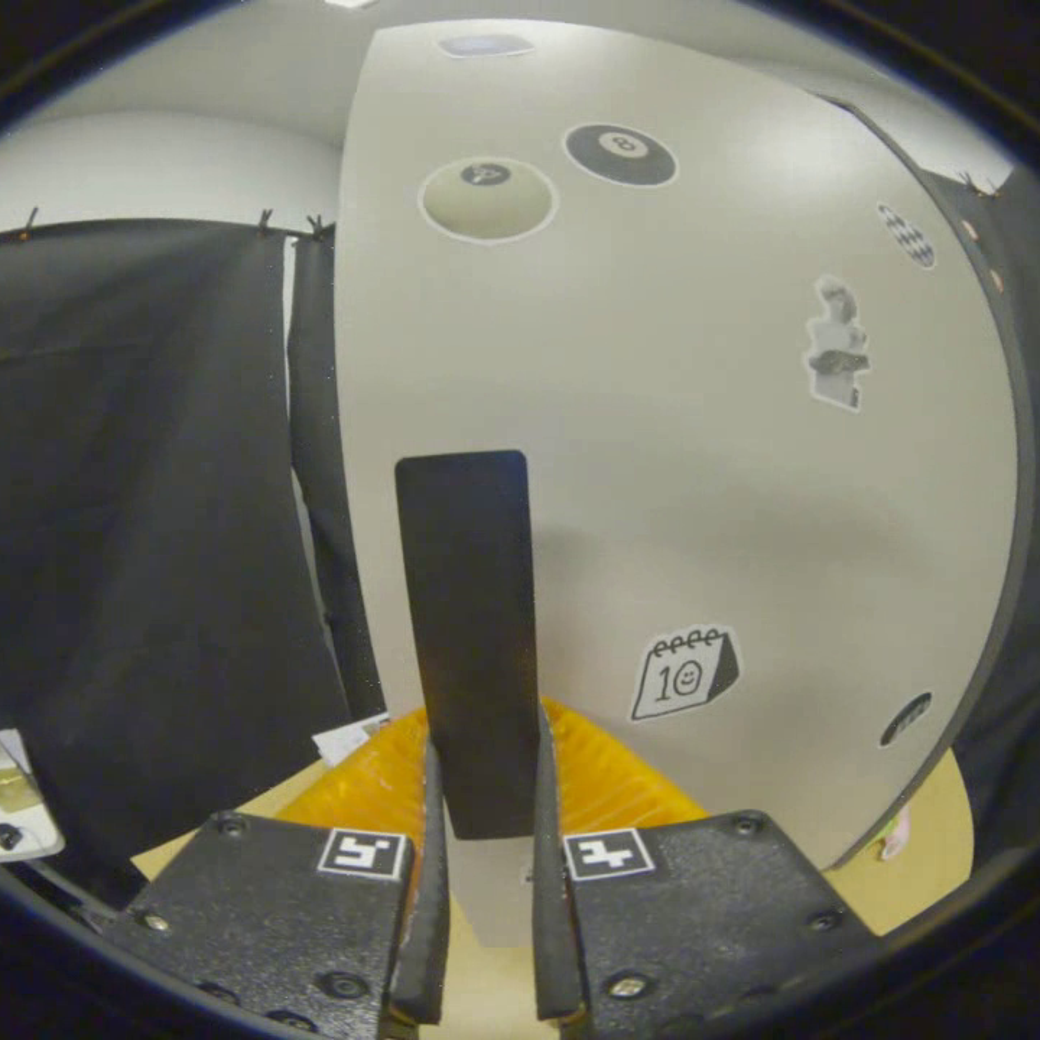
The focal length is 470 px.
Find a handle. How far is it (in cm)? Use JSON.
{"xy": [465, 636], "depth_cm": 11.7}
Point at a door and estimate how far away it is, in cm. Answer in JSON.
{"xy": [704, 434], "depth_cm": 13.9}
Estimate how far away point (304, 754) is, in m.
1.139
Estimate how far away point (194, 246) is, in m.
0.823
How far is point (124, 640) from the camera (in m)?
0.774
